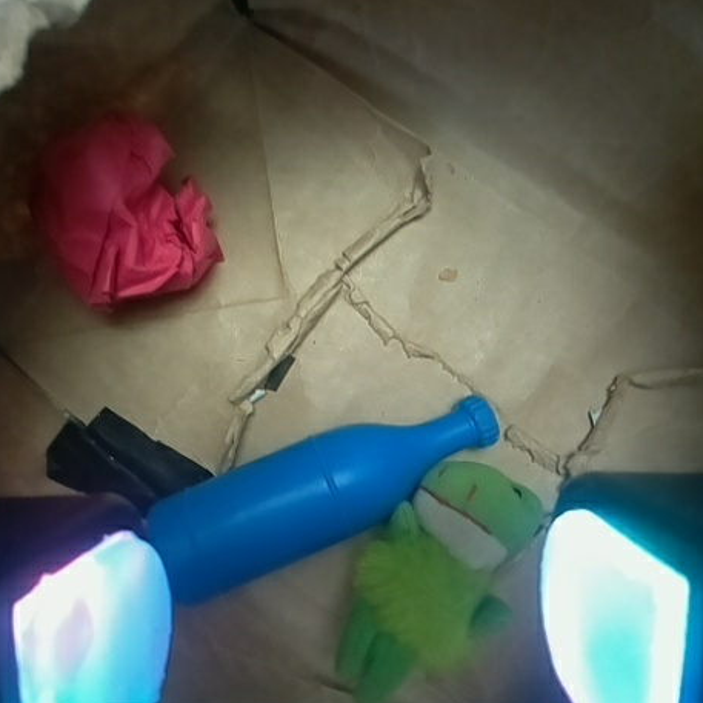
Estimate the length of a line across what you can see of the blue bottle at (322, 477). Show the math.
Real span ≈ 3.2 cm
Endpoints: (306, 438), (348, 538)
Span in pixels = √((348 − 306)² + (538 − 438)²) = 108 px
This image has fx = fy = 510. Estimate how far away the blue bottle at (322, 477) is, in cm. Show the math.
Depth = focal length × real span / span in pixels = 510 × 3.2 / 108 = 15.1 cm
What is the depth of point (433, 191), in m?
0.179
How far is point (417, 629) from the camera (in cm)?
14.0
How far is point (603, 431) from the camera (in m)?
0.168
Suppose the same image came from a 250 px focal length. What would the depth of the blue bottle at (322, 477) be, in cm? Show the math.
Depth = focal length × real span / span in pixels = 250 × 3.2 / 108 = 7.4 cm
